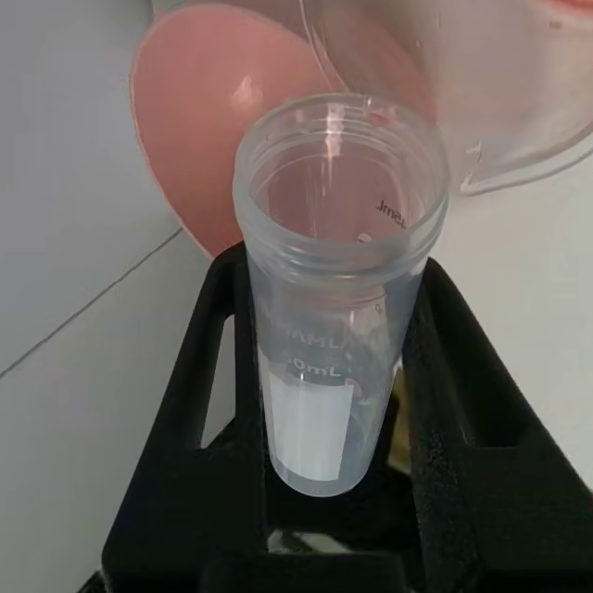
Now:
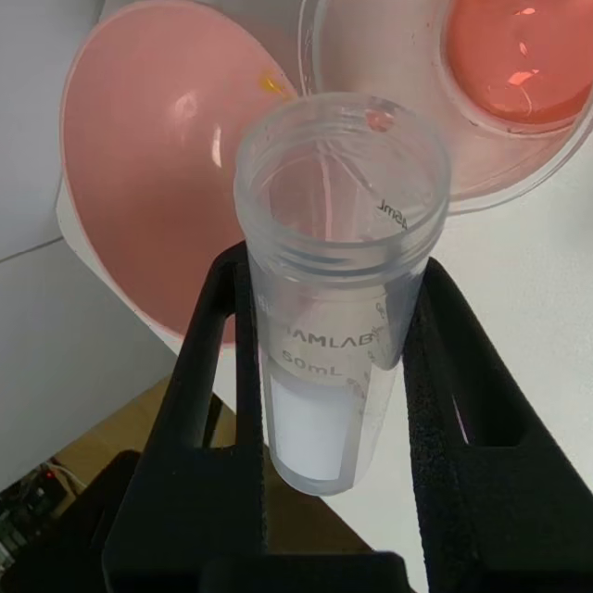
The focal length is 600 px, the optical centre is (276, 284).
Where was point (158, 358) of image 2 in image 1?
hidden
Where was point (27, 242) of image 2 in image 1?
[157, 238]
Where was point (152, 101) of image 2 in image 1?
[217, 91]
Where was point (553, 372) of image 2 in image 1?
out of view
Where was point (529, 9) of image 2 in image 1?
out of view
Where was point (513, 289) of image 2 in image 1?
out of view
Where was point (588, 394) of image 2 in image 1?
out of view
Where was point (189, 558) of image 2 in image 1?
on the gripper
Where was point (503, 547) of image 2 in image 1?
on the gripper
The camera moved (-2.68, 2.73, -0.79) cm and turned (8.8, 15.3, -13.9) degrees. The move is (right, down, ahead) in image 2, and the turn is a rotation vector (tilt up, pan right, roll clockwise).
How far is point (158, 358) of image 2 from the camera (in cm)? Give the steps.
Same point in image 1: hidden, so can't triangulate
Depth by eye ≈ 82.3 cm
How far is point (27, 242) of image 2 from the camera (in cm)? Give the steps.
Same point in image 1: (157, 238)
Lens distortion: small
Without the rotation = (157, 238) rotated by (-8.8, -15.3, 13.9) degrees = (-16, 280)
Shift in x = -16 − 27 = -43 px
Pixels from centre = -16 − 276 = -292 px
Depth = (focal length × move right − pixels from centre × move ahead) ÷ shift = (600 × (-2.68) − (-292) × (-0.79)) ÷ (-43) = (-1608 − 230.68) ÷ (-43) = -1838.68 ÷ (-43) = 42.8 cm
